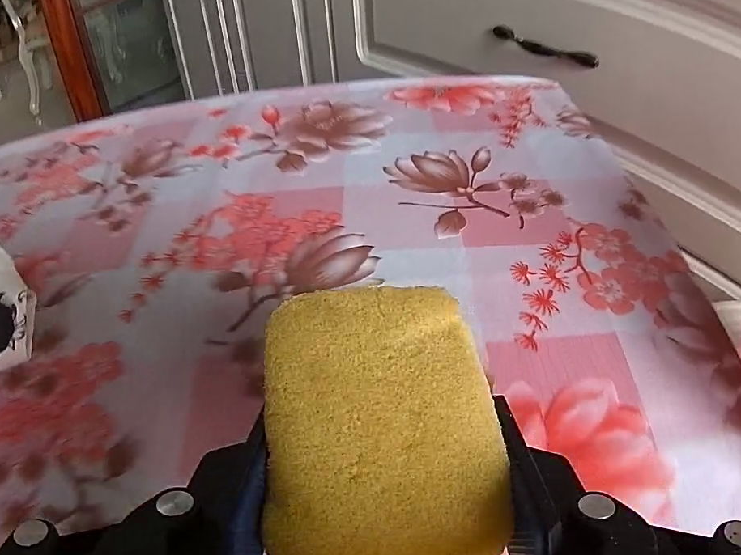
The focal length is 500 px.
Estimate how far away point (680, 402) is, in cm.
16.5
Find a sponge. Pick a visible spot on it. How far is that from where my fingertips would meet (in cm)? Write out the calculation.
Where the fingertips would meet: pixel (388, 425), depth ≈ 12.9 cm
Sponge: pixel (387, 452), depth ≈ 9.2 cm
Forward = object depth - fingertip depth = 9.2 - 12.9 = -3.7 cm
Right of the fingertips ≈ 0.0 cm
Down from the fingertips ≈ -0.5 cm
Straight-line distance = sqrt(forward^2 + right^2 + down^2) = sqrt((-3.7)^2 + 0.0^2 + (-0.5)^2) = 3.7 cm
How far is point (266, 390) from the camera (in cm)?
10.4
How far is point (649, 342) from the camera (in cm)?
18.6
